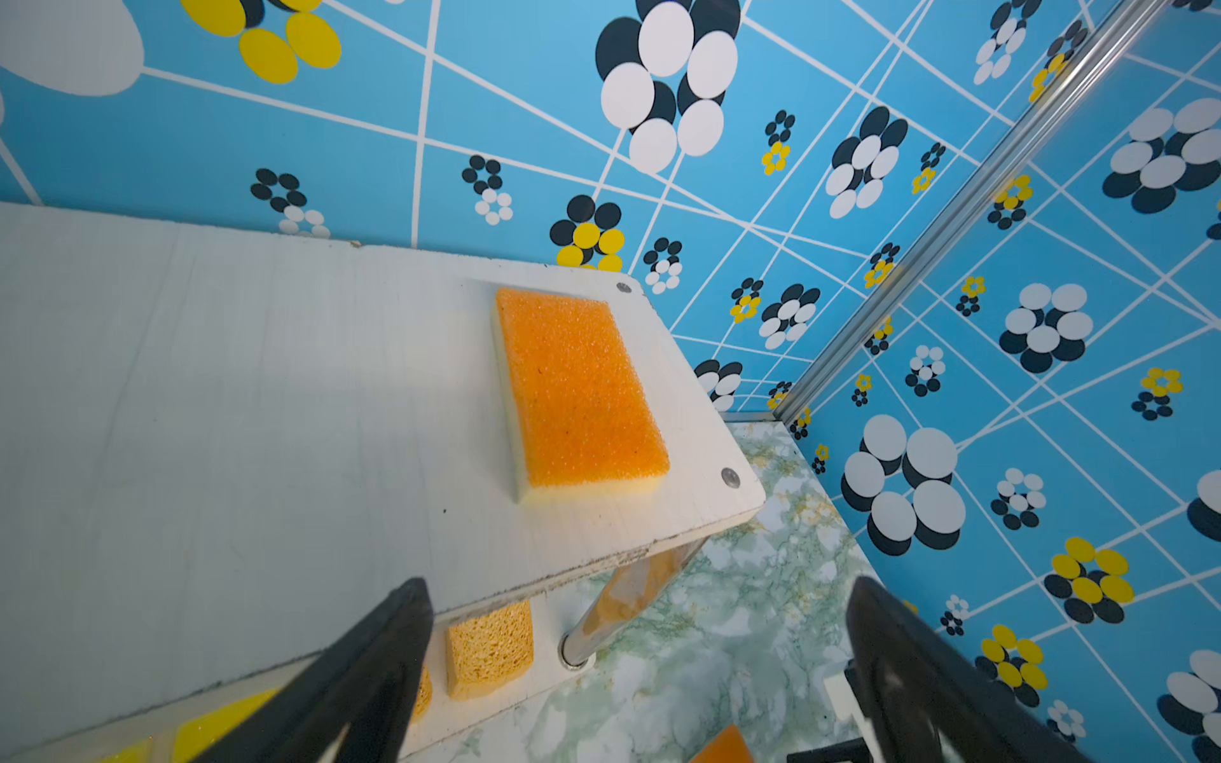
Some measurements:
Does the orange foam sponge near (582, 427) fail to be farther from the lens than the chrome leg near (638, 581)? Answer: yes
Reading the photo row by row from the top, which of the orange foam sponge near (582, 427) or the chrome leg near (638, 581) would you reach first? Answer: the orange foam sponge
